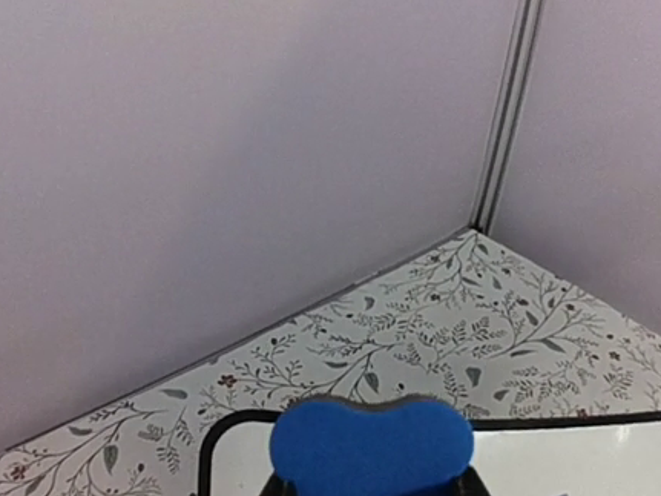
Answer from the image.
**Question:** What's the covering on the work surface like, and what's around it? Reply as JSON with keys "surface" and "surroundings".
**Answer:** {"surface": "white with a leafy branch print", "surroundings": "plain pale grey-lilac panels meeting at a corner"}

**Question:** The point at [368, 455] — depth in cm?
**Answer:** 9 centimeters.

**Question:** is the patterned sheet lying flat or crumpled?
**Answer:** lying flat

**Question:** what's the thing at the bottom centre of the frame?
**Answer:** a blue rounded, two-lobed object

